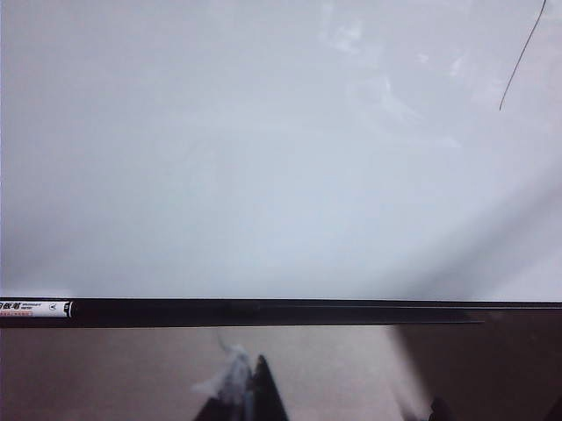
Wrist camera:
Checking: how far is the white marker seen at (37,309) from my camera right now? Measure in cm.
41.8

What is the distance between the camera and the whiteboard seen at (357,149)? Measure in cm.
38.1

